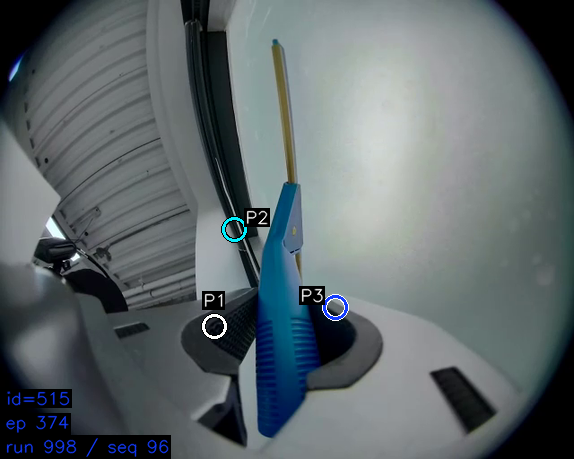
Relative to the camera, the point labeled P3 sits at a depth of 2.1 inches.
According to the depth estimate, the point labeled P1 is 1.6 inches from the camera.
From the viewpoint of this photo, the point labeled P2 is 20.0 inches away.
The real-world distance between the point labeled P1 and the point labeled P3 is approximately 2.0 inches.
